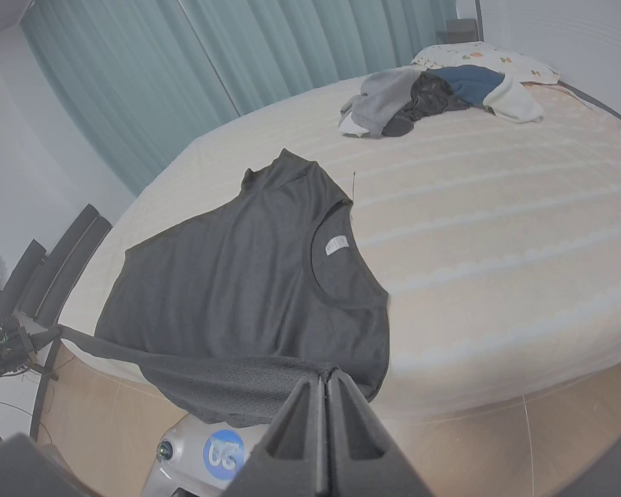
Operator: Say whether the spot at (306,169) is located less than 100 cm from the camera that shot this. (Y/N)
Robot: Y
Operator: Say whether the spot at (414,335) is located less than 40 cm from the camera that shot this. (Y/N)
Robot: Y
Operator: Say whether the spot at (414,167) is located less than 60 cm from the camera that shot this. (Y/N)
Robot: Y
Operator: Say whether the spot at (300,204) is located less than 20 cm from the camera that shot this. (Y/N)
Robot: N
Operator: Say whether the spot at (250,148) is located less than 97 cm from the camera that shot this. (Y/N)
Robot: Y
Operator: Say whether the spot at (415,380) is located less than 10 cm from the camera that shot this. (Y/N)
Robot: N
